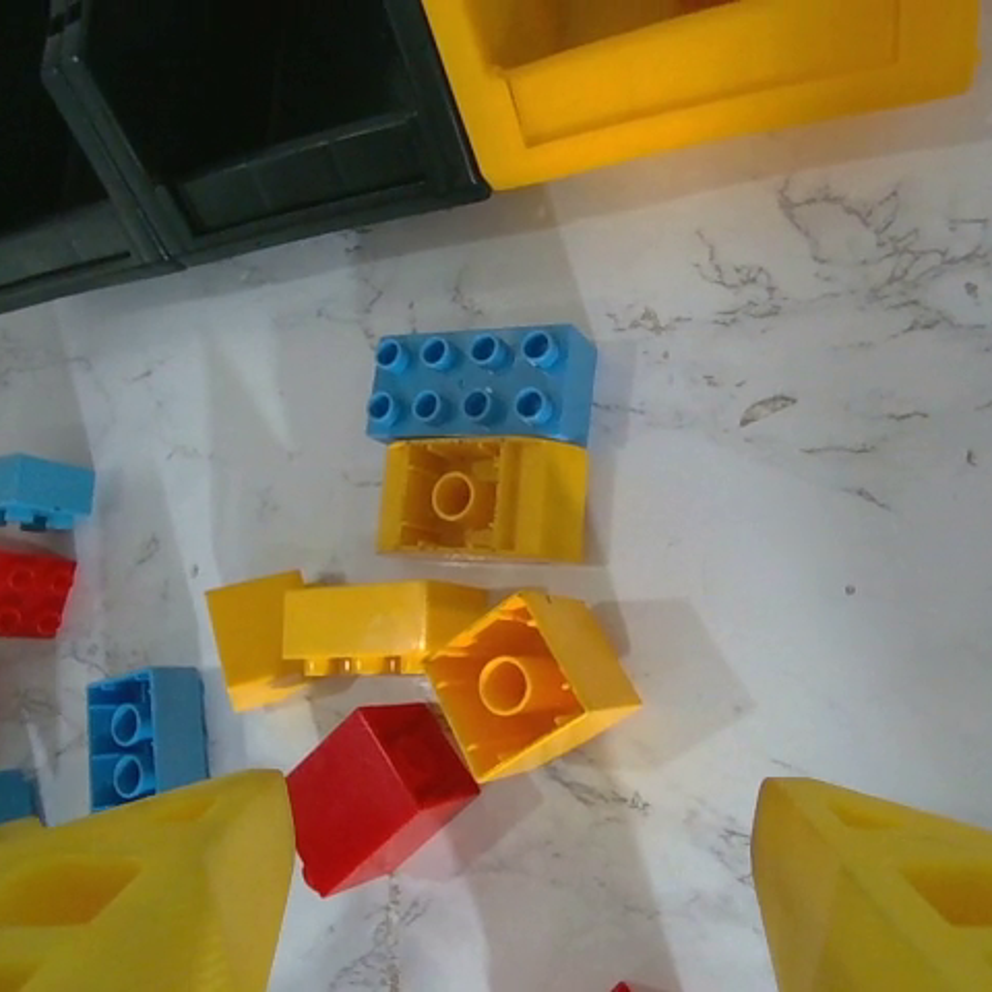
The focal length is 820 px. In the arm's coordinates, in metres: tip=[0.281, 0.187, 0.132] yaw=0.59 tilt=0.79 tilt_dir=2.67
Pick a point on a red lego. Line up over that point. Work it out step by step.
Red lego: pixel (379, 792)
Where the gripper would land: (743, 758)
Gap right in the image ≈ -0.084 m
Gap up in the image ≈ -0.009 m
Image right, in the arm's axes = (cos(yaw), sin(yaw)) = (cos(0.59), sin(0.59)) = (0.831, 0.556)
Image up, in the arm's axes = (-sin(yaw), cos(yaw)) = (-0.556, 0.831)
Move = gap right × image right + gap up × image up = -0.084 × (0.831, 0.556) + (-0.009) × (-0.556, 0.831) = (-0.065, -0.054) m
Goal = tip + move = (0.281, 0.187) + (-0.065, -0.054) = (0.216, 0.133) m
Length of the move = √((-0.065)² + (-0.054)²) = 0.085 m
Lined up already (within 0.02 m)? 0.085 ≥ 0.02, so no
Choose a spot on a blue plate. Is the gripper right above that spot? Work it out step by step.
Blue plate: pixel (482, 383)
Where the gripper would land: (743, 758)
Gap right in the image ≈ -0.061 m
Gap up in the image ≈ 0.100 m
Image right, in the arm's axes = (cos(yaw), sin(yaw)) = (cos(0.59), sin(0.59)) = (0.831, 0.556)
Image up, in the arm's axes = (-sin(yaw), cos(yaw)) = (-0.556, 0.831)
Move = gap right × image right + gap up × image up = -0.061 × (0.831, 0.556) + 0.100 × (-0.556, 0.831) = (-0.106, 0.049) m
Goal = tip + move = (0.281, 0.187) + (-0.106, 0.049) = (0.175, 0.236) m
Length of the move = √((-0.106)² + 0.049²) = 0.117 m
Lined up (within 0.02 m)? 0.117 ≥ 0.02, so no
